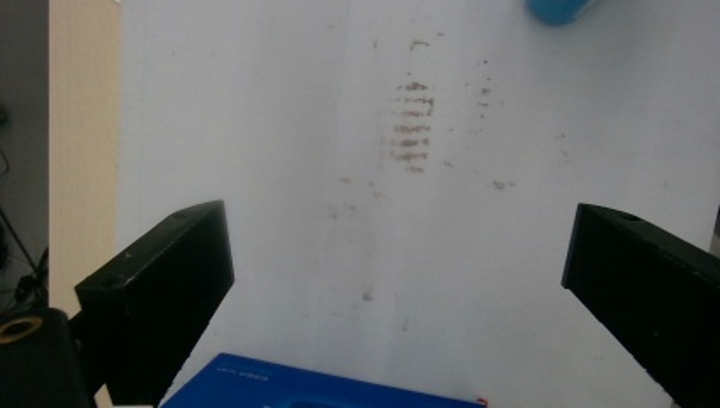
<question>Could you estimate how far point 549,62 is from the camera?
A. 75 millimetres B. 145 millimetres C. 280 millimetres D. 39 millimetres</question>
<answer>C.</answer>
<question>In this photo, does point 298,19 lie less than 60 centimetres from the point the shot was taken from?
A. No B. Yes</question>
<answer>B.</answer>
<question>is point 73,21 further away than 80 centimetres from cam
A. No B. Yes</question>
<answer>A.</answer>
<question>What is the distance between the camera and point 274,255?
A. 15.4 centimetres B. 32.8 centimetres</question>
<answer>B.</answer>
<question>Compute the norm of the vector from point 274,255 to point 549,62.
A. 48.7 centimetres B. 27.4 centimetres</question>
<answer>B.</answer>
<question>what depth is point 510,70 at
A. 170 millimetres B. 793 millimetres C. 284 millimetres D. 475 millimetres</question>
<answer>C.</answer>
